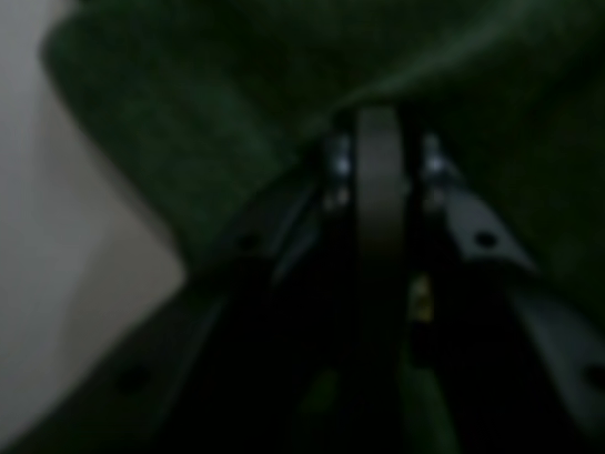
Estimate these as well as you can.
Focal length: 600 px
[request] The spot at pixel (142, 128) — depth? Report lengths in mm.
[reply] 130 millimeters.
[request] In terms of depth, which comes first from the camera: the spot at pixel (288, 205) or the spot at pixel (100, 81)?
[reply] The spot at pixel (288, 205).
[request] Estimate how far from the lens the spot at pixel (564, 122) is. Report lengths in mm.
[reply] 124 millimeters.
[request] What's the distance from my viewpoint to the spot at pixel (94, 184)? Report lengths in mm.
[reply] 140 millimeters.
